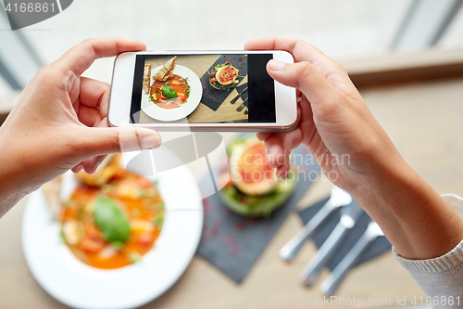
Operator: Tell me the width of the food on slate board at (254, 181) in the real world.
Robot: 11.7 centimeters.
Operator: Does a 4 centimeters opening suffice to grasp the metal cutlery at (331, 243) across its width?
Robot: Yes.
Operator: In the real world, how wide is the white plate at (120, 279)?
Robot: 24.5 centimeters.
